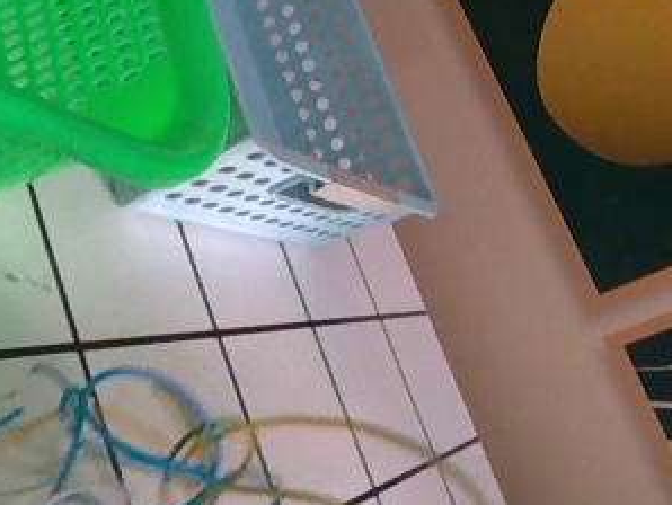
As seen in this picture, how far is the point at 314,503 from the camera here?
446mm

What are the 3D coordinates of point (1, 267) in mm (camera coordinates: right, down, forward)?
(-126, 6, 325)

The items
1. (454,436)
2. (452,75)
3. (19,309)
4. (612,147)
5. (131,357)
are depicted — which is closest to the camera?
(19,309)

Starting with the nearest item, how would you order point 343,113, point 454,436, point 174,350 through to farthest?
1. point 174,350
2. point 343,113
3. point 454,436

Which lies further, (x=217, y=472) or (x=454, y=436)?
(x=454, y=436)

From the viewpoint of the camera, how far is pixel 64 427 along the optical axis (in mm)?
320

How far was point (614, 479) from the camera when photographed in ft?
2.307

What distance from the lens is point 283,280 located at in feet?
1.694

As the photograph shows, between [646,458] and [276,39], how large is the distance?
0.413 meters

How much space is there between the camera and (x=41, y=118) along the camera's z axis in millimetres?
222

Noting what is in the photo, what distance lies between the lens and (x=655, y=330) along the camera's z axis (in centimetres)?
69.7

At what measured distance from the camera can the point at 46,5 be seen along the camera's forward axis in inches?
13.87

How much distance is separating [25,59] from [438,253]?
0.477m

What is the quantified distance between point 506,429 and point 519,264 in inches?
5.21

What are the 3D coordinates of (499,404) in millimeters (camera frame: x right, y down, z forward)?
(130, 122, 740)

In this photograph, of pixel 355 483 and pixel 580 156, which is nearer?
pixel 355 483

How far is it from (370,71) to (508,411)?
318 millimetres

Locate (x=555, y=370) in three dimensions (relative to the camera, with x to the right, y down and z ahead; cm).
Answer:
(17.0, 9.2, 72.5)

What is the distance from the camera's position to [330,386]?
0.512 meters

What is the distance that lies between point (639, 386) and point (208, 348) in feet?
1.319

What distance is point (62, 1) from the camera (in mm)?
351

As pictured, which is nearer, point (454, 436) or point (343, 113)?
point (343, 113)

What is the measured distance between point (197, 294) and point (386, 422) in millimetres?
179
